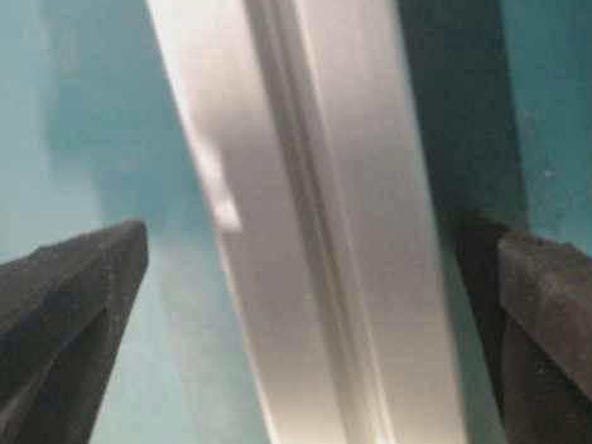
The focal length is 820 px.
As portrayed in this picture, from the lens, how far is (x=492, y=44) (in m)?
0.149

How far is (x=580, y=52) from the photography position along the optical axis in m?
0.152

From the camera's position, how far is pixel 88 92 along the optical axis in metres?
0.160

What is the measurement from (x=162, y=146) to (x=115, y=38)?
2.3cm

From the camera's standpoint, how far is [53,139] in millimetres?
163

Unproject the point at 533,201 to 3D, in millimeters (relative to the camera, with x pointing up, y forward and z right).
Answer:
(4, 163, 47)

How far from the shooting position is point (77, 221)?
0.170 metres

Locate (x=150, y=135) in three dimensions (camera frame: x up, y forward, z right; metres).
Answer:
(0.017, 0.162, -0.029)

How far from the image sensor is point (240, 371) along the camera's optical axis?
7.14 inches

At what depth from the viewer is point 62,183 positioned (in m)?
0.167

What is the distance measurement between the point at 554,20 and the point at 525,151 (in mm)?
25

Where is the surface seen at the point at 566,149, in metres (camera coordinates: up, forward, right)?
(0.014, 0.159, 0.052)

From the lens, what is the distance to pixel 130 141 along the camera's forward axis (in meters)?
0.163

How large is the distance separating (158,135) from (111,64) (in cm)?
1.6

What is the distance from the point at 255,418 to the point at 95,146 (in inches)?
2.79

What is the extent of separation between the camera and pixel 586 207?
0.163m

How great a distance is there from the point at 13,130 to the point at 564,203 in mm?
111
